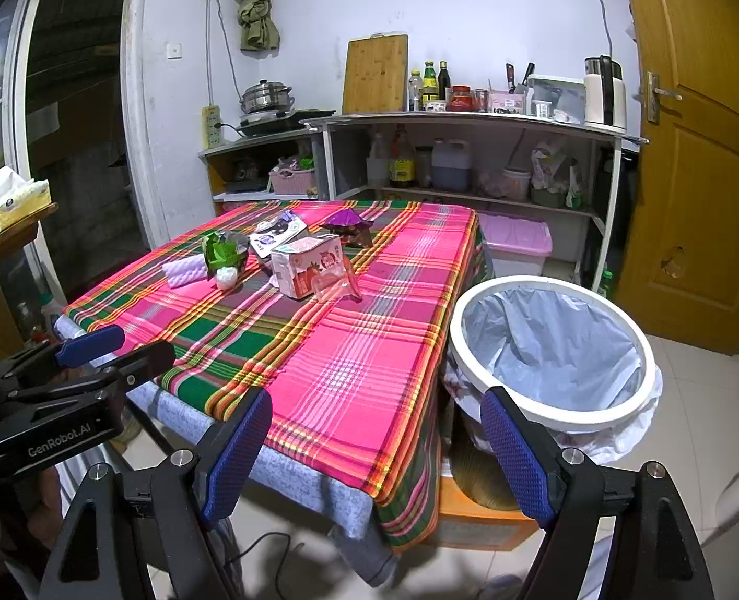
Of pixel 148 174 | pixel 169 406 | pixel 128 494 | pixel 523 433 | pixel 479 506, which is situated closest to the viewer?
pixel 128 494

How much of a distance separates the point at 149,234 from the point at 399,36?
1.523 m

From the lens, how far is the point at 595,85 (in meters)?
0.592

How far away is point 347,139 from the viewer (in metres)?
1.221

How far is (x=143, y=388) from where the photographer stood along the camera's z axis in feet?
0.761

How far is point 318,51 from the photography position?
1.310m

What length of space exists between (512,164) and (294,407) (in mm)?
1386

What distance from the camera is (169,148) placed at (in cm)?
118.2

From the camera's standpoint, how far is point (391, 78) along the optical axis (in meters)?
1.199

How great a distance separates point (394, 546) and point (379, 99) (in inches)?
60.17

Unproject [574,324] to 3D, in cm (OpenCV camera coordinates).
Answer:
(27.7, 3.2, 37.1)

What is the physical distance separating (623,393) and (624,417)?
0.270ft

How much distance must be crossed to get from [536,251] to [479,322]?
0.636 metres

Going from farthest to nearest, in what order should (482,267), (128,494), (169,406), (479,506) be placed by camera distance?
1. (482,267)
2. (479,506)
3. (169,406)
4. (128,494)

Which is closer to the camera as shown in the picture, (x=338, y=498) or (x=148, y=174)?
(x=338, y=498)

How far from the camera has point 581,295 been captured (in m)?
0.363

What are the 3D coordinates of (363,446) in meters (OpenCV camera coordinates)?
(-0.004, 0.088, 0.179)

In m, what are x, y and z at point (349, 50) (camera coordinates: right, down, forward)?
(-0.104, -1.222, 1.223)

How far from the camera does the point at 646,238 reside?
0.798 metres

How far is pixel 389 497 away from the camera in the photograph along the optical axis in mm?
167

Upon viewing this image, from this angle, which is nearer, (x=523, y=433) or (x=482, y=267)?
(x=523, y=433)

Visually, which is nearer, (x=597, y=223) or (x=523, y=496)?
(x=523, y=496)

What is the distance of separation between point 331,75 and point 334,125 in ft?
1.833
